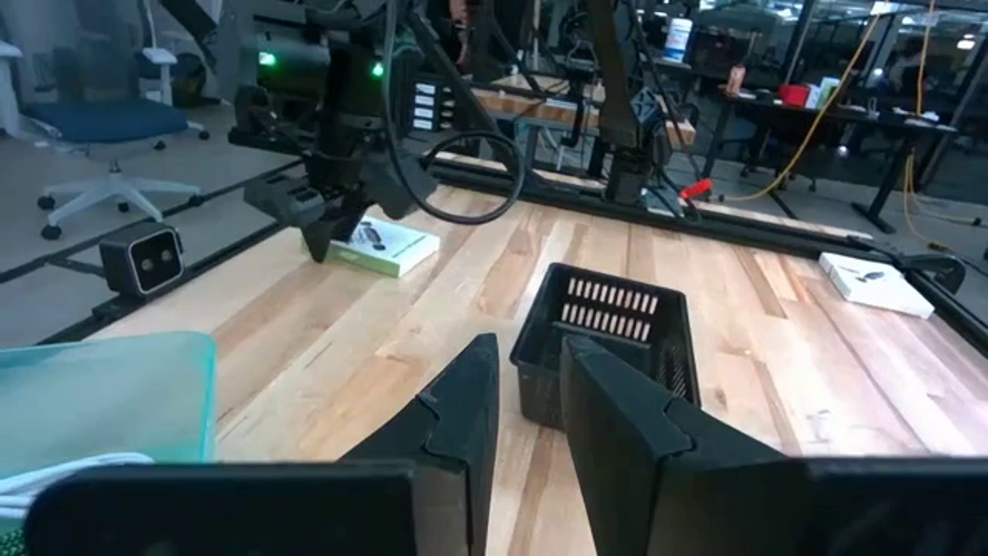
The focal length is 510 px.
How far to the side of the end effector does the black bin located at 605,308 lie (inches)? Right by 3.3 inches.
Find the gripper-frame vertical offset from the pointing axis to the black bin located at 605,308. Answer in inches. Down by 4.8 inches.
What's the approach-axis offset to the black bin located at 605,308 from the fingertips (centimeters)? About 29.2 centimeters.
